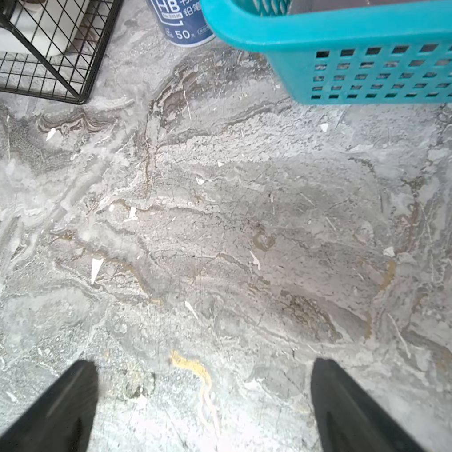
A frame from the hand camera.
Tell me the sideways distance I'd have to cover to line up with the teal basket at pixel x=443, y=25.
0.080m to the right

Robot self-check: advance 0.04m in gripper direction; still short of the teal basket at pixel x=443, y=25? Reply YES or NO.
YES

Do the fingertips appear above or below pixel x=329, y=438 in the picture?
Above

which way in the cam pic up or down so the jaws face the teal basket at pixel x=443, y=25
Up

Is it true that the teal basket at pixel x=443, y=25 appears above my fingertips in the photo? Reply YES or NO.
YES

